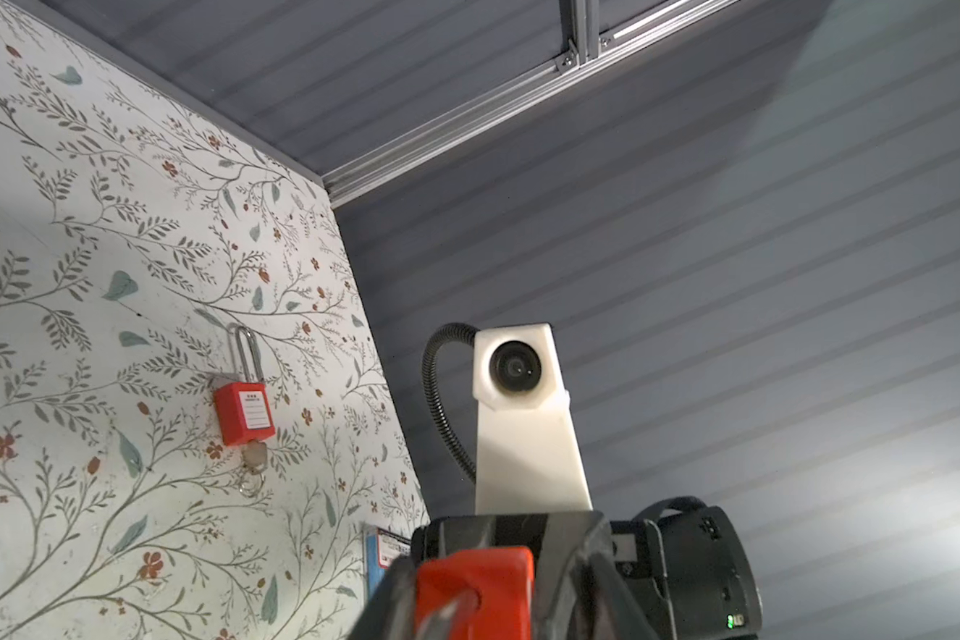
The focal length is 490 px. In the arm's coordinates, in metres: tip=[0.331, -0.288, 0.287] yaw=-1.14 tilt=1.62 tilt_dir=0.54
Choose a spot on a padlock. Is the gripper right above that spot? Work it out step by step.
Padlock: pixel (243, 407)
Where the gripper would land: (476, 593)
Gap right in the picture ≈ 0.028 m, ignoring height (the point only appears left of the landing spot because of the viewpoint)
Gap up in the picture ≈ 0.283 m
Picture right, in the arm's axes = (cos(yaw), sin(yaw)) = (cos(-1.14), sin(-1.14)) = (0.418, -0.909)
Picture up, in the arm's axes = (-sin(yaw), cos(yaw)) = (0.909, 0.418)
Move = gap right · picture right + gap up · picture up = 0.028 · (0.418, -0.909) + 0.283 · (0.909, 0.418) = (0.269, 0.093) m
Target = tip + move = (0.331, -0.288) + (0.269, 0.093) = (0.600, -0.195) m
Distance to move = √(0.269² + 0.093²) = 0.285 m
Lined up (within 0.02 m)? 0.285 ≥ 0.02, so no
